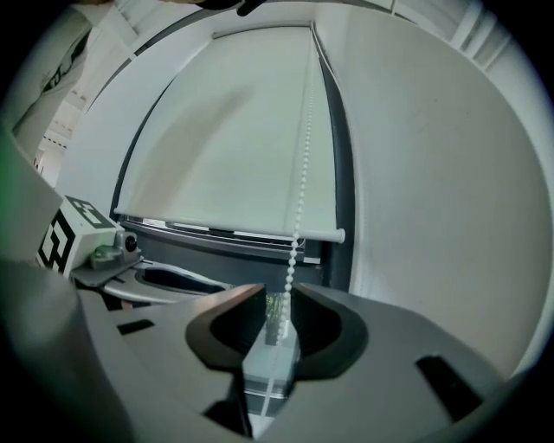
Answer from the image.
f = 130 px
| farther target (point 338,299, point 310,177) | Point 310,177 |
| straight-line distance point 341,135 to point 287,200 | 7.4 inches |
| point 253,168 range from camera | 9.3 inches |
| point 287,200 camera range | 8.6 inches |
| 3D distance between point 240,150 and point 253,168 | 2.3 inches |
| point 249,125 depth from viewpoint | 10.2 inches |
